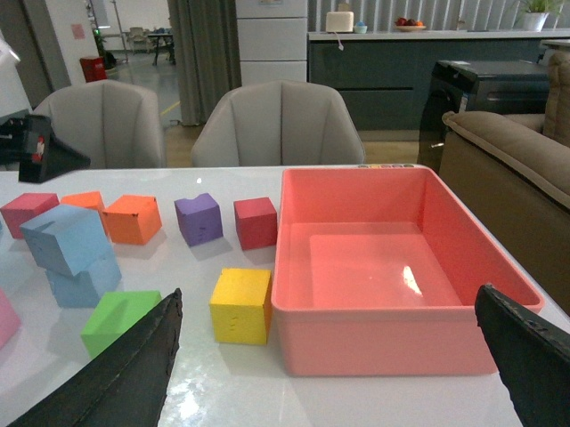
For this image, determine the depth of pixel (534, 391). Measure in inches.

3.1

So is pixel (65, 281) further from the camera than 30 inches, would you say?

no

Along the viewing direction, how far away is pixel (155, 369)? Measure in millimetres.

83

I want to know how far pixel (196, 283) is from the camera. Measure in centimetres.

50.8

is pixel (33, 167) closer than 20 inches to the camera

yes

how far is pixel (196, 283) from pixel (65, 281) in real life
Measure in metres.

0.163

